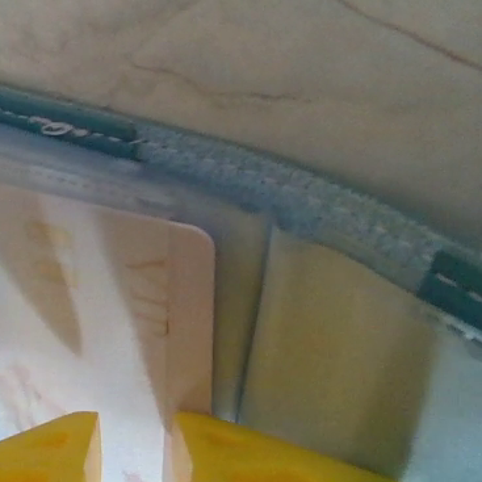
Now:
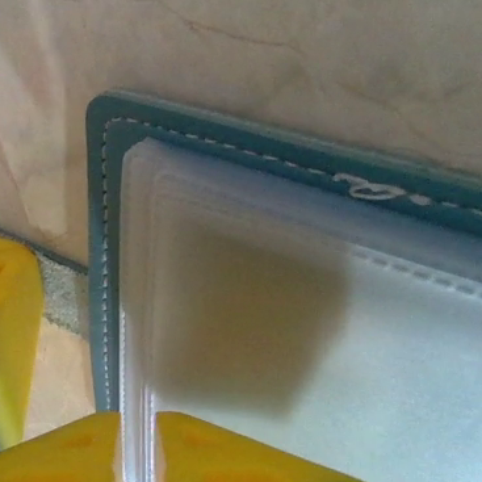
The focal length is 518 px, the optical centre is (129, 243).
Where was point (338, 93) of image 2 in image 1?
[9, 54]
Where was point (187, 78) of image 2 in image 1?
out of view
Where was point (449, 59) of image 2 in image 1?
[53, 22]
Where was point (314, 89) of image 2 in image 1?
out of view
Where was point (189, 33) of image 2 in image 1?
out of view
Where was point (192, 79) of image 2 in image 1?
out of view
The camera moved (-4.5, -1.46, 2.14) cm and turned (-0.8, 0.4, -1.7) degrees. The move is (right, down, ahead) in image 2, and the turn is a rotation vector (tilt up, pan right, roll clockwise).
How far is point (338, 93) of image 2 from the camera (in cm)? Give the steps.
In image 1: (9, 54)
Lens distortion: small
Without the rotation = (9, 54) rotated by (0.8, -0.4, 1.7) degrees = (10, 42)
Parallax in x = 10 − 338 = -328 px
Pixels from centre = 10 − 129 = -119 px
Depth = (focal length × move right − pixels from centre × move ahead) / parallax = (518 × (-4.5) − (-119) × 2.14) / (-328) = (-2331 − (-254.66)) / (-328) = -2076.34 / (-328) = 6.3 cm
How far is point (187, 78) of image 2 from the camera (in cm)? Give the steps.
In image 1: out of view, so can't triangulate
Estimated depth ≈ 7.4 cm
